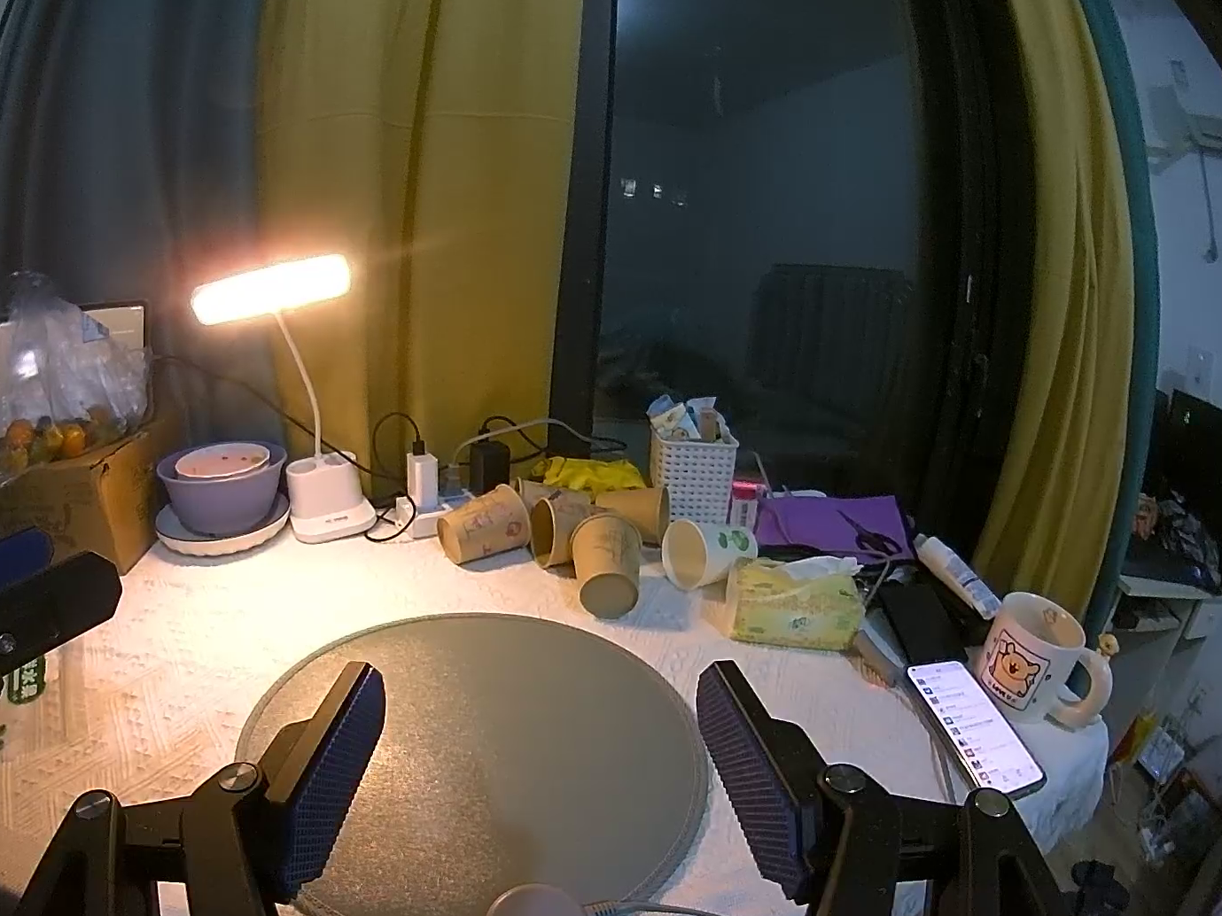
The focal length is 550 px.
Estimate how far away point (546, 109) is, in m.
0.525
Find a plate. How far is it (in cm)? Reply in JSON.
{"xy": [175, 537], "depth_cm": 52.1}
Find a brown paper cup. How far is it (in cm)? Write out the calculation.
Location: (491, 524)
Edge pixels: (439, 539), (526, 510)
Size in the image = √((526 − 439)² + (539 − 510)²) = 92 px
True size ≈ 9.7 cm
Depth = focal length × true size / size in the image = 550 × 9.7 / 92 = 58.0 cm
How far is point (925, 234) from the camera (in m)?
0.866
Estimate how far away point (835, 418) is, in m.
1.023
